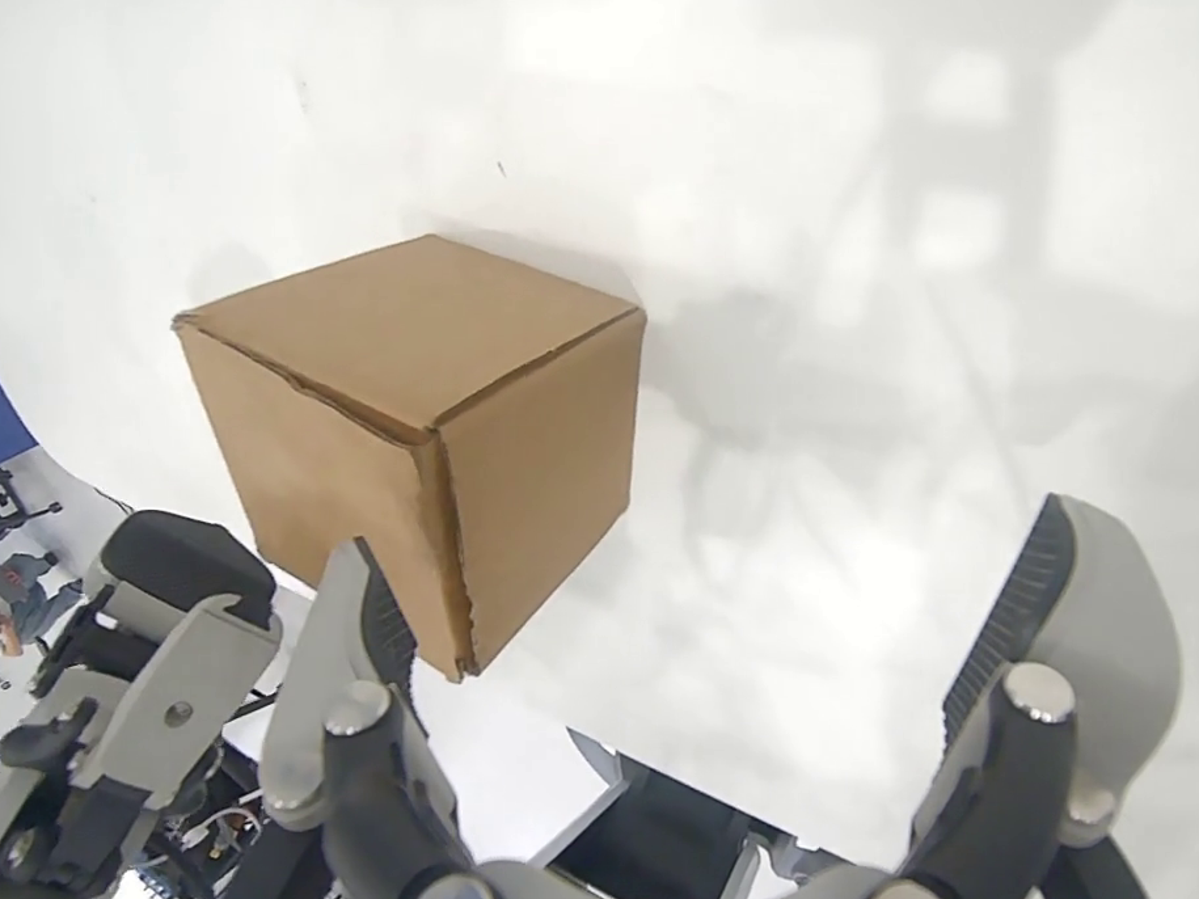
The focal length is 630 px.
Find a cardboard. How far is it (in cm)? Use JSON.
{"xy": [433, 399], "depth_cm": 11.9}
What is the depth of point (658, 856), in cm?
73.3
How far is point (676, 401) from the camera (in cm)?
17.9
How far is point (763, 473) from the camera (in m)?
0.180
